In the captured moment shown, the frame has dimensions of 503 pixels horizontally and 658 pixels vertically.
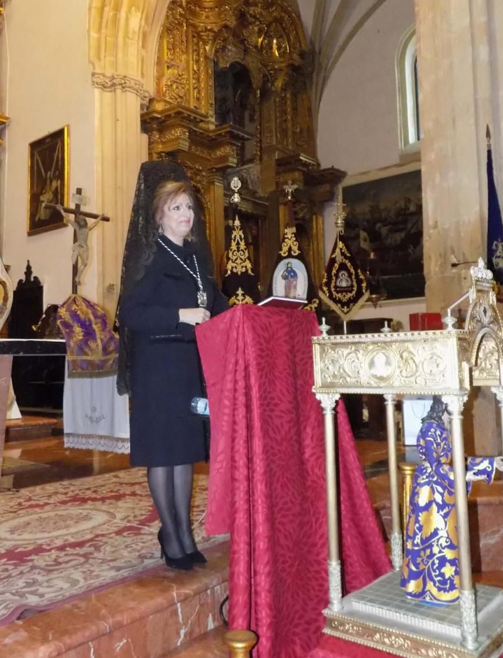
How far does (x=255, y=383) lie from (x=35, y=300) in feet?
27.3

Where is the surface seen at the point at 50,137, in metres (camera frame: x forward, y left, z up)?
(9.70, 3.12, 2.98)

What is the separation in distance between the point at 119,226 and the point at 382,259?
21.8 ft

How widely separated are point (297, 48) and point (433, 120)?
34.0 ft

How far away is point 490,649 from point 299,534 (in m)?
0.68

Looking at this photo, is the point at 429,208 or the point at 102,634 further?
the point at 429,208

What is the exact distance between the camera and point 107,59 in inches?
363

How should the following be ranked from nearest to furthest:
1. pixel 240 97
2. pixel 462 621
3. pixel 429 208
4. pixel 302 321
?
pixel 462 621 → pixel 302 321 → pixel 429 208 → pixel 240 97

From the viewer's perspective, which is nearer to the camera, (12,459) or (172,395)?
(172,395)

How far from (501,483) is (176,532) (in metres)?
2.27

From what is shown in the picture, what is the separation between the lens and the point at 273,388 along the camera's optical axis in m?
2.18

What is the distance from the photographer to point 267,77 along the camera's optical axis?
14.3 meters

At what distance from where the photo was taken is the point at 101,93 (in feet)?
30.0

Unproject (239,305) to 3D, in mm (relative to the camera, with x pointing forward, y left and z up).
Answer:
(2102, 39, 80)

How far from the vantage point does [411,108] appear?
45.1 feet

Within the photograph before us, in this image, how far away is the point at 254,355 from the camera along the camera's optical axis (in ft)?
6.88

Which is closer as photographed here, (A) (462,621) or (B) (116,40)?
(A) (462,621)

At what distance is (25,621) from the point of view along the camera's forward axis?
210 centimetres

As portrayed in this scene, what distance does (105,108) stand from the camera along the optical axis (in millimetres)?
9164

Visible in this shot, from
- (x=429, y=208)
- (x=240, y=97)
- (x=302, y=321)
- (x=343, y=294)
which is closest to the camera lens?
(x=302, y=321)

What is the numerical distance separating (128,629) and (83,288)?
720 cm

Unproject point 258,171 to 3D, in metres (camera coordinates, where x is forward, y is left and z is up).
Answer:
(14.10, -0.16, 3.53)

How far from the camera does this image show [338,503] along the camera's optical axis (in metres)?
2.28
